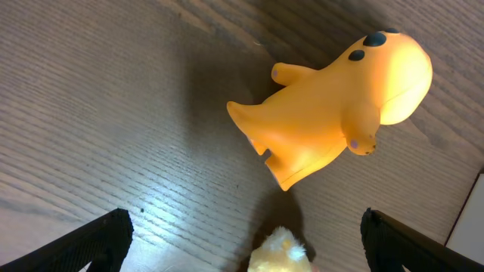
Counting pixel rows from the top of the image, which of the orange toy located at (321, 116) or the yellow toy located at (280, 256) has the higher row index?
The yellow toy.
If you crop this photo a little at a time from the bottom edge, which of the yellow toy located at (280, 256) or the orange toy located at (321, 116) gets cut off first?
The yellow toy.
